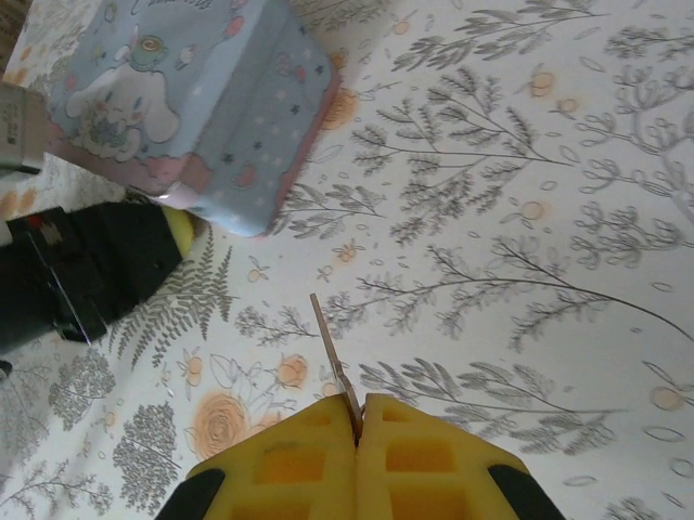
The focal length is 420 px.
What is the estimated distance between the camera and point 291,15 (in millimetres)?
221

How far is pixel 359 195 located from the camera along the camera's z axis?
0.787 feet

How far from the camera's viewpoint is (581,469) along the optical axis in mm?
158

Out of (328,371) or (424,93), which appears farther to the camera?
(424,93)

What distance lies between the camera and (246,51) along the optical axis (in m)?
0.207

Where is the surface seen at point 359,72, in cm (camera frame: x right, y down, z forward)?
(0.6, -11.9, 26.7)

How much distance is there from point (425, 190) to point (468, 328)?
0.075 m

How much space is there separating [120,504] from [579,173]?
1.037 ft

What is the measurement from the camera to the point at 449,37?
0.795 feet

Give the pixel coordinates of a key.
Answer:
(331,347)

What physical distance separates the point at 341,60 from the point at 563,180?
0.541 ft

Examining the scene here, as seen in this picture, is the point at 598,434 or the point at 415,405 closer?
the point at 598,434

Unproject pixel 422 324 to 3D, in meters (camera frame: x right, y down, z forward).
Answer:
(0.034, 0.031, 0.202)

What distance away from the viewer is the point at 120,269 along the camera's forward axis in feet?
0.744

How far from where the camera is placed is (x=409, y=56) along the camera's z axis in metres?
0.252

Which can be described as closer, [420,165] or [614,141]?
[614,141]

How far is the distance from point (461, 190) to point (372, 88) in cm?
9.4

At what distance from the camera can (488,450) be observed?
0.222 feet
